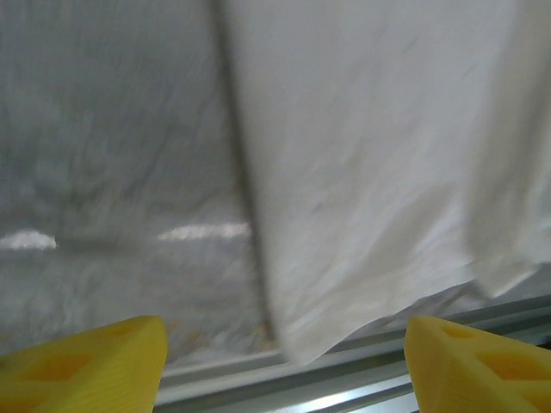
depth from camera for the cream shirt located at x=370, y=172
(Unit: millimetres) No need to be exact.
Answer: Its depth is about 150 millimetres.
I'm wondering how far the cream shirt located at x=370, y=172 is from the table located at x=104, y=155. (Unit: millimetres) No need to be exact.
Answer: They're about 105 millimetres apart.
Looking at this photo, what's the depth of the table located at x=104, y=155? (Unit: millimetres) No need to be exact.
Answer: Roughly 106 millimetres from the viewpoint.
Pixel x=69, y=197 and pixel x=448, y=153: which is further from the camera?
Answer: It's pixel x=448, y=153.
